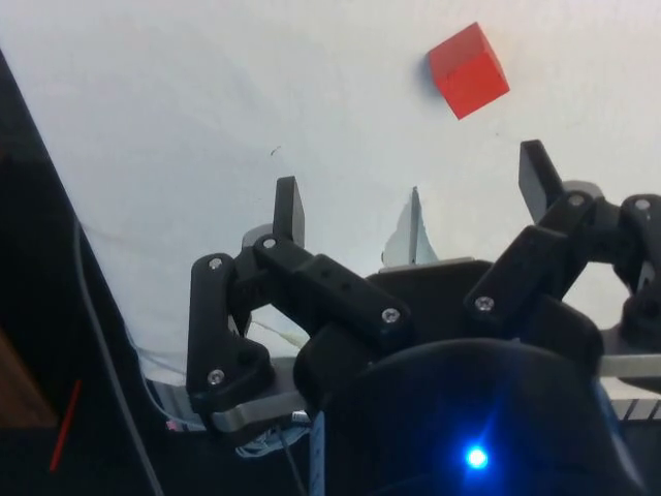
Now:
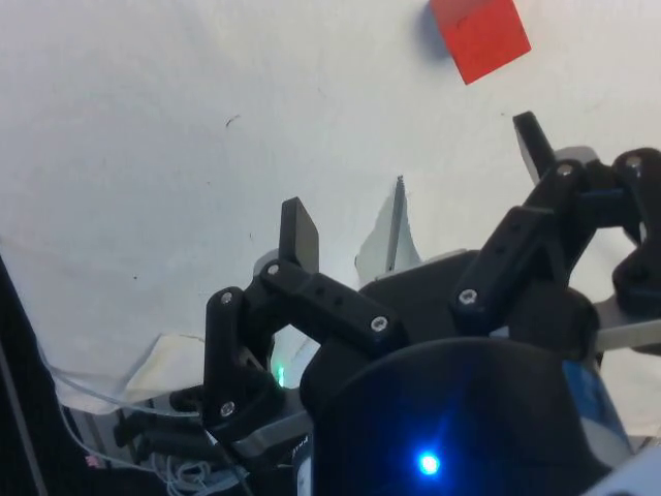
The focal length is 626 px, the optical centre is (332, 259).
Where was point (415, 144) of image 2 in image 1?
[425, 161]
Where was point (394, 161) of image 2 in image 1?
[408, 176]
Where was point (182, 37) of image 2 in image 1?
[233, 91]
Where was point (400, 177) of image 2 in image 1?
[414, 187]
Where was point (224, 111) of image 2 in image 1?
[268, 143]
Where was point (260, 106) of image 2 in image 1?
[297, 139]
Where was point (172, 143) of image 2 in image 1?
[229, 169]
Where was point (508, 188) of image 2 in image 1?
[508, 193]
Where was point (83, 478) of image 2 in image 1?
[164, 440]
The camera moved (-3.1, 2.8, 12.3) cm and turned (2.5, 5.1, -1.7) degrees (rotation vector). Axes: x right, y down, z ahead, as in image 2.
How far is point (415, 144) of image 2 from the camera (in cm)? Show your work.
Match in image 1: (425, 161)
Lens distortion: small
With the camera's turn undone = (425, 161) rotated by (-2.5, -5.1, 1.7) degrees = (371, 192)
Parallax in y = 192 - 144 = 48 px
Pixels from centre = 192 - 259 = -67 px
Depth = (focal length · move down - pixels from centre · move ahead) / parallax = (626 · 2.8 - (-67) · 12.3) / 48 = (1752.8 - (-824.1)) / 48 = 2576.9 / 48 = 53.7 cm
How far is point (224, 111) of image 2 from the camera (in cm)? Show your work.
Match in image 1: (268, 143)
Lens distortion: small
With the camera's turn undone = (268, 143) rotated by (-2.5, -5.1, 1.7) degrees = (215, 167)
Parallax in y = 167 - 111 = 56 px
Pixels from centre = 167 - 259 = -92 px
Depth = (focal length · move down - pixels from centre · move ahead) / parallax = (626 · 2.8 - (-92) · 12.3) / 56 = (1752.8 - (-1131.6)) / 56 = 2884.4 / 56 = 51.5 cm
